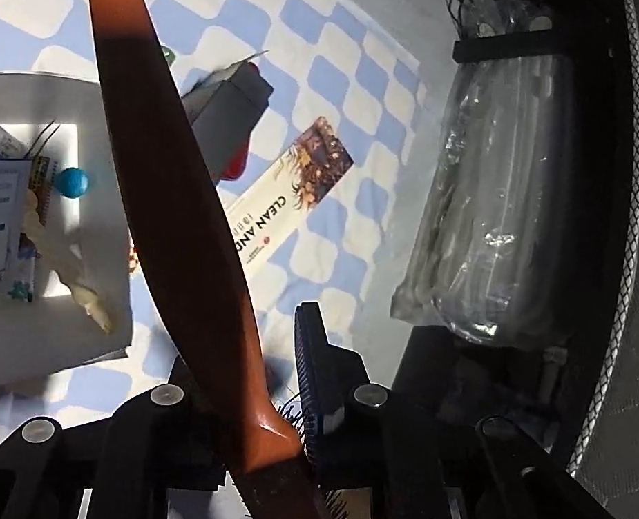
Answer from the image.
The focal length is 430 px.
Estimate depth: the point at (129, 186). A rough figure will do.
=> 76 millimetres
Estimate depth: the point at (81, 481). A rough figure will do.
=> 70 millimetres
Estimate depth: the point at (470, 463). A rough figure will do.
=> 77 millimetres
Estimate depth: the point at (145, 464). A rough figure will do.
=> 67 millimetres
